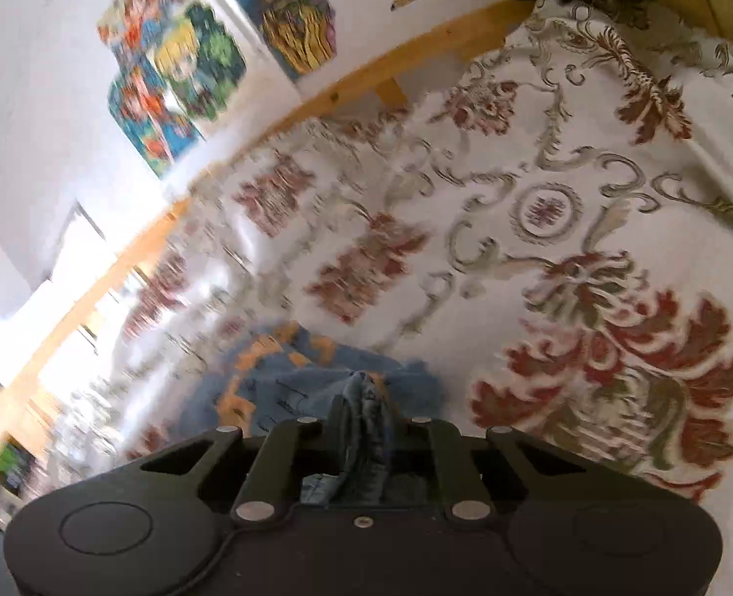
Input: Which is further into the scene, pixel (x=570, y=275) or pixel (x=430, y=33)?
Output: Pixel (x=430, y=33)
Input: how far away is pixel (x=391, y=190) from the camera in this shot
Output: About 484 millimetres
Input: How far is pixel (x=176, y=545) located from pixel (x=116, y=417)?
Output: About 472 millimetres
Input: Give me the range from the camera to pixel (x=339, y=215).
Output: About 521 millimetres
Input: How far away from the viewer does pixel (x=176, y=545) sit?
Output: About 41 millimetres
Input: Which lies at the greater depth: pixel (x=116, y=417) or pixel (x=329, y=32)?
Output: Pixel (x=329, y=32)
